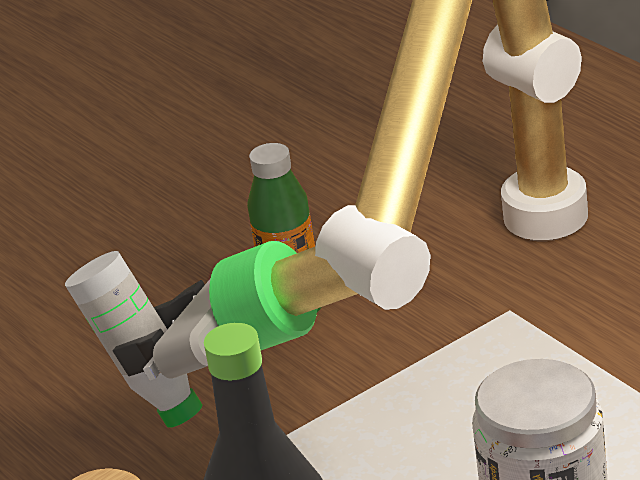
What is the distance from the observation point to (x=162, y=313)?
1612mm

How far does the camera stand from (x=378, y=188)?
58.83 inches

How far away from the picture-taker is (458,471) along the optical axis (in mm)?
1596

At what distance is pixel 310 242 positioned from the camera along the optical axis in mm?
1747

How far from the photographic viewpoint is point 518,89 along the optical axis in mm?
1758

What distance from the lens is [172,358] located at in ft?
4.968

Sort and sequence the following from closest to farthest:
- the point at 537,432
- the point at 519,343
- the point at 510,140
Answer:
1. the point at 537,432
2. the point at 519,343
3. the point at 510,140

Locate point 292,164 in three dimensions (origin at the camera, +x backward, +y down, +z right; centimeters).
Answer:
(-196.5, -6.5, -2.4)

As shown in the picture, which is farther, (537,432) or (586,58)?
(586,58)

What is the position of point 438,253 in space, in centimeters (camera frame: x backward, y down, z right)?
(-182.4, 1.1, 9.5)

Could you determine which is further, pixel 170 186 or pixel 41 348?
pixel 170 186

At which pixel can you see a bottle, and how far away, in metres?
(126, 323), 1.577 metres

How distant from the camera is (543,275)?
178.0 cm

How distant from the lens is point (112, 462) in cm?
165.6

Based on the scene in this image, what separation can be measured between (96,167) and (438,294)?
0.383m

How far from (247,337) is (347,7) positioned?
987 millimetres

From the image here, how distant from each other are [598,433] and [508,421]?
6.0 centimetres

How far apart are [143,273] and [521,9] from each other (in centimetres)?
38.6
